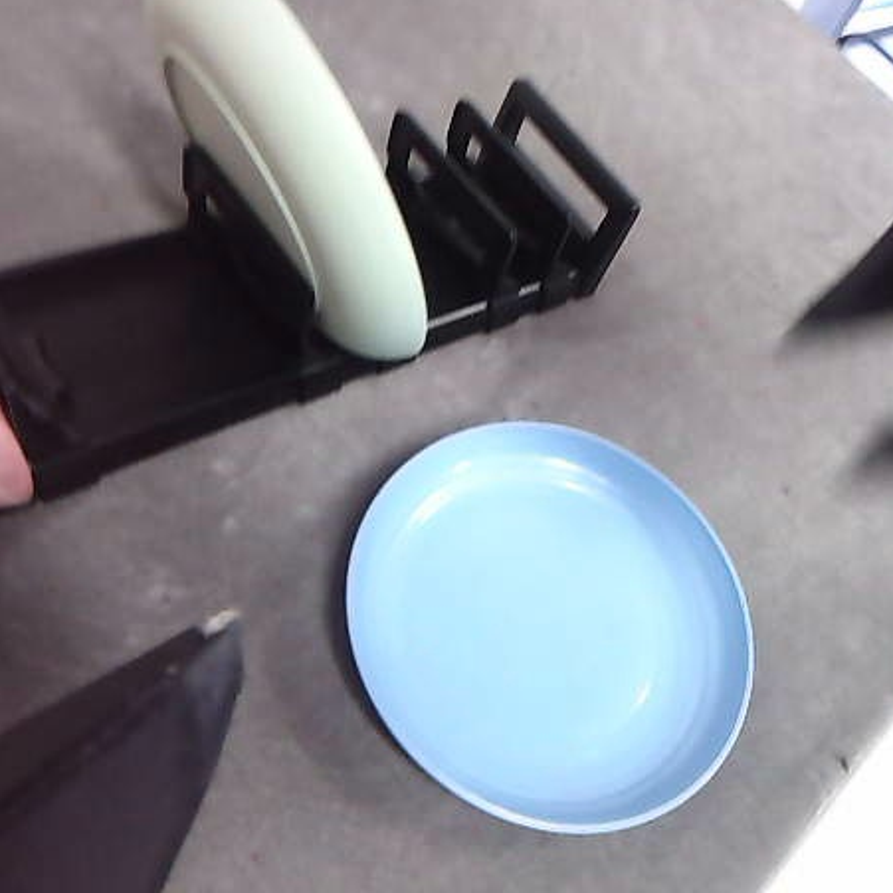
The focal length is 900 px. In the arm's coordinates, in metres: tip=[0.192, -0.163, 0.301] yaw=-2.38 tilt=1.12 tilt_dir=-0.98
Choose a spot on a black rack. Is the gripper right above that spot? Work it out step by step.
Black rack: pixel (123, 349)
Spot straight below the gripper: below the picture
Gap right in the picture ≈ -0.149 m
Gap up in the picture ≈ 0.254 m
Picture right, in the arm's axes = (cos(yaw), sin(yaw)) = (cos(-2.38), sin(-2.38)) = (-0.724, -0.690)
Picture up, in the arm's axes = (-sin(yaw), cos(yaw)) = (0.690, -0.724)
Move = gap right × picture right + gap up × picture up = -0.149 × (-0.724, -0.690) + 0.254 × (0.690, -0.724) = (0.283, -0.081) m
New position = tip + move = (0.192, -0.163) + (0.283, -0.081) = (0.475, -0.244) m
Distance to move = √(0.283² + (-0.081)²) = 0.294 m
Lined up (within 0.02 m)? 0.294 ≥ 0.02, so no
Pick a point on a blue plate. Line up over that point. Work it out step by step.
Blue plate: pixel (551, 624)
Spot straight below the gripper: below the picture
Gap right in the picture ≈ 0.074 m
Gap up in the picture ≈ 0.156 m
Picture right, in the arm's axes = (cos(yaw), sin(yaw)) = (cos(-2.38), sin(-2.38)) = (-0.724, -0.690)
Picture up, in the arm's axes = (-sin(yaw), cos(yaw)) = (0.690, -0.724)
Move = gap right × picture right + gap up × picture up = 0.074 × (-0.724, -0.690) + 0.156 × (0.690, -0.724) = (0.054, -0.164) m
New position = tip + move = (0.192, -0.163) + (0.054, -0.164) = (0.246, -0.327) m
Distance to move = √(0.054² + (-0.164)²) = 0.173 m
Lined up before moving (within 0.02 m)? 0.173 ≥ 0.02, so no
